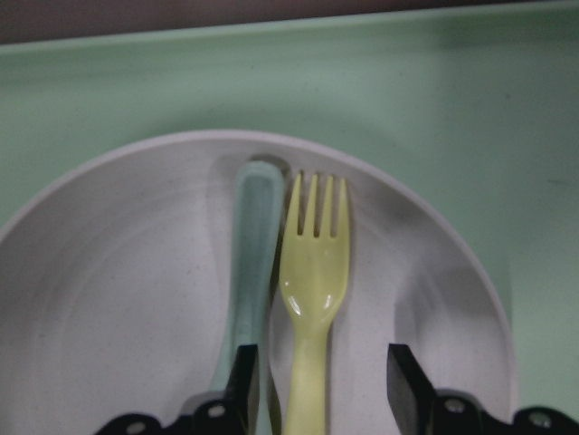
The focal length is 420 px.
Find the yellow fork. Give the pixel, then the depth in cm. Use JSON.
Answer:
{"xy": [315, 264], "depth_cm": 15.1}

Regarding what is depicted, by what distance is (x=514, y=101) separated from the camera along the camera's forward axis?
154mm

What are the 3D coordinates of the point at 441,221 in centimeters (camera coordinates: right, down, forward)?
(5.5, 0.1, 15.4)

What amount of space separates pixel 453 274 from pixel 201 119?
0.354ft

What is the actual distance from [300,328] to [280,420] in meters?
0.042

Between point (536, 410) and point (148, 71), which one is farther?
point (148, 71)

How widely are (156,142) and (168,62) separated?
0.037 meters

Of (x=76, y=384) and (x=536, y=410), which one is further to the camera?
(x=76, y=384)

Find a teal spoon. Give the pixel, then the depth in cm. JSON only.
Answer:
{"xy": [255, 264], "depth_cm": 15.1}

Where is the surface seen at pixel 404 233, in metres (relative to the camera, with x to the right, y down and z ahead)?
(0.041, 0.005, 0.152)

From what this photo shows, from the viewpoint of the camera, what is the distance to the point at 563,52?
151 millimetres

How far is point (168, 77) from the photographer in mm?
148

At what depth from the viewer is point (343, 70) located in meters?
0.150

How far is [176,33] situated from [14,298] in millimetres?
107

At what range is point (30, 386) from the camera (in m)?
0.157

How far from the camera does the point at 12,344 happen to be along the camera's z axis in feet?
0.491

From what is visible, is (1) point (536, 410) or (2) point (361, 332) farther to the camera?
(2) point (361, 332)

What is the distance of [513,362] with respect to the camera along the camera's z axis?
0.167 meters

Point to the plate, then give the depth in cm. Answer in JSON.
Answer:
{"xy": [118, 299], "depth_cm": 15.8}

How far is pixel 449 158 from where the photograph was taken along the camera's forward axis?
0.513 feet
